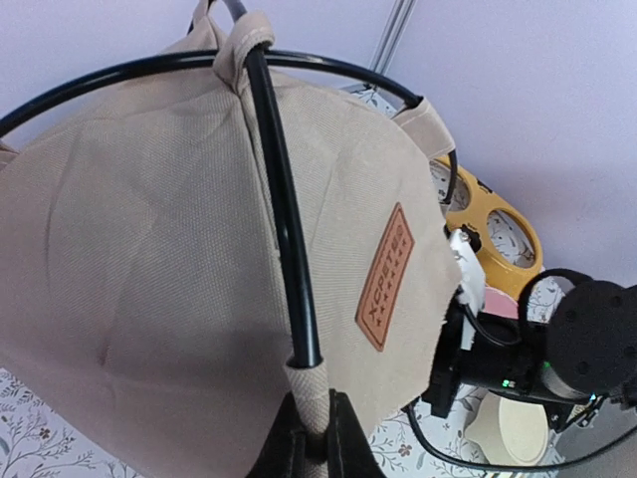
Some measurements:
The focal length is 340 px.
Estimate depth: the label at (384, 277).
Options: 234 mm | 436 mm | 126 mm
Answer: 126 mm
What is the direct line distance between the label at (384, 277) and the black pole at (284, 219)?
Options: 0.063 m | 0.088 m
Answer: 0.063 m
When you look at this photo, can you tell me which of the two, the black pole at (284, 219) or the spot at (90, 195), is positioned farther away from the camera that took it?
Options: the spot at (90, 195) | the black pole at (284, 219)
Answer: the spot at (90, 195)
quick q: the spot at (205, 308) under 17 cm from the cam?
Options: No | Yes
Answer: Yes
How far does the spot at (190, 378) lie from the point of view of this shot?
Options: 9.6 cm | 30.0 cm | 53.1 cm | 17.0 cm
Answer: 9.6 cm
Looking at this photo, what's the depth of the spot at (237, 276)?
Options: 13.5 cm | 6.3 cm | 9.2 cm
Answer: 9.2 cm
